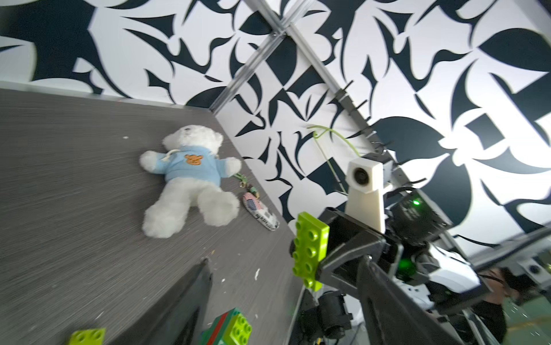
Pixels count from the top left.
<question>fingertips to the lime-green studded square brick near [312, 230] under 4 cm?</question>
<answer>No.</answer>
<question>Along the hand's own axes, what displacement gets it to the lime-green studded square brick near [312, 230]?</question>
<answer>Right 2.7 cm, then down 3.1 cm, then forward 6.0 cm.</answer>
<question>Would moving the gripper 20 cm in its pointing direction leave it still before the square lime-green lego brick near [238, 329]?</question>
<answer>No.</answer>
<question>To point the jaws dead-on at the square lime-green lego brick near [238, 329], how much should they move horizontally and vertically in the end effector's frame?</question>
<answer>Left 6.3 cm, then down 24.5 cm.</answer>
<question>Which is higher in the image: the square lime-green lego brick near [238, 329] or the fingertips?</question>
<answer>The fingertips.</answer>
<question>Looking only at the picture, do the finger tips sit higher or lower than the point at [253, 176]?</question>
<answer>Lower.</answer>
